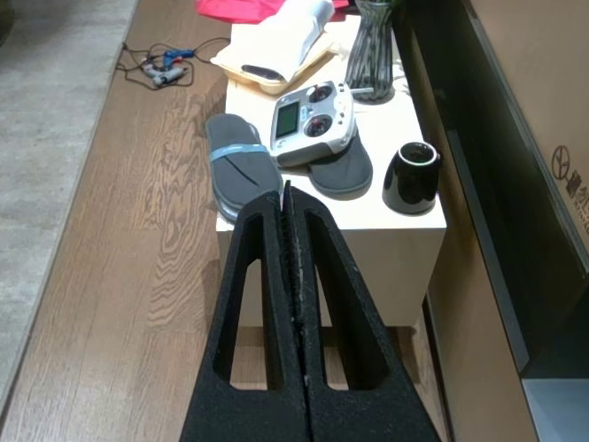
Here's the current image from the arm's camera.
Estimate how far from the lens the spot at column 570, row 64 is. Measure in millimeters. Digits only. 752
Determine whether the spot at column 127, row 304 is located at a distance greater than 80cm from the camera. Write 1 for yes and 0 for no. 1
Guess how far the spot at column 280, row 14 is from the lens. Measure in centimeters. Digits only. 128.7
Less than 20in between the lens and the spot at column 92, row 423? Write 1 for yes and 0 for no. 0
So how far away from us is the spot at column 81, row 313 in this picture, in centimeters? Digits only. 127.9
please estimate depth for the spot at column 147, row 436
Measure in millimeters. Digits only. 1093
